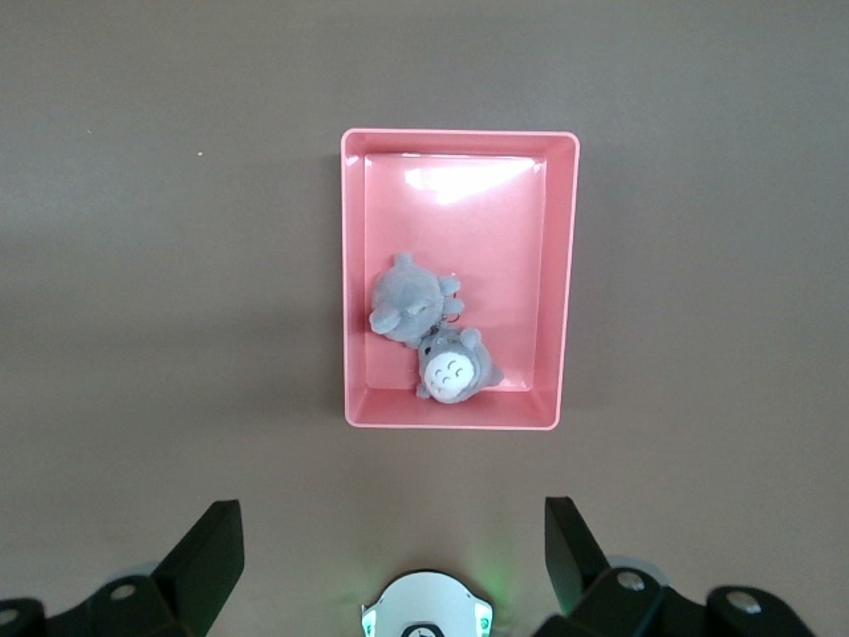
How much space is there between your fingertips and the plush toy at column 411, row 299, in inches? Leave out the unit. 16.7
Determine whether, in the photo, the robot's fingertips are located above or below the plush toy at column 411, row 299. below
